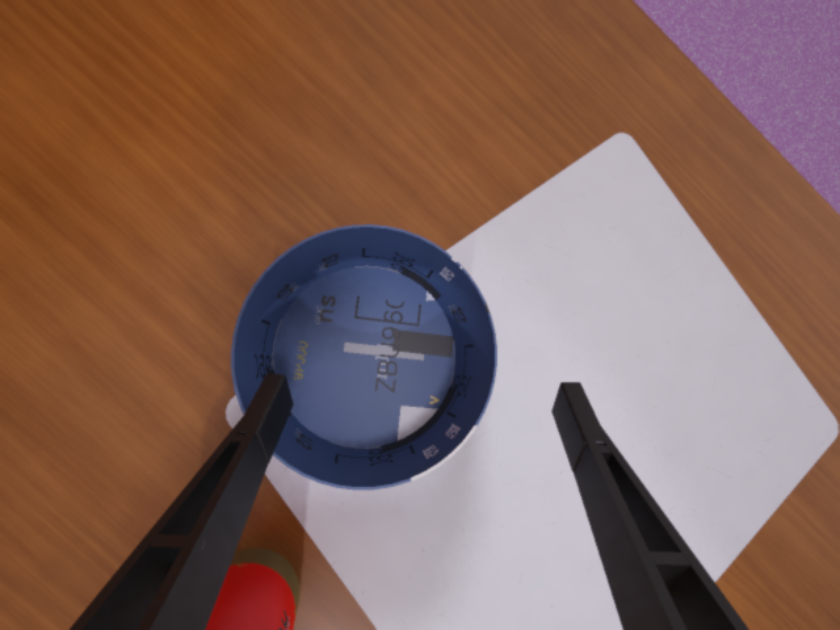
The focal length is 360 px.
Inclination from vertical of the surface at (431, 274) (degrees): 4 deg
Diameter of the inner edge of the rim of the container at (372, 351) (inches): 4.3 inches
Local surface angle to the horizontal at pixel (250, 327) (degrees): 88 deg
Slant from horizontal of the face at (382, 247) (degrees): 87 deg
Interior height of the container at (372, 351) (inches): 2.2 inches
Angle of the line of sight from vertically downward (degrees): 13 deg
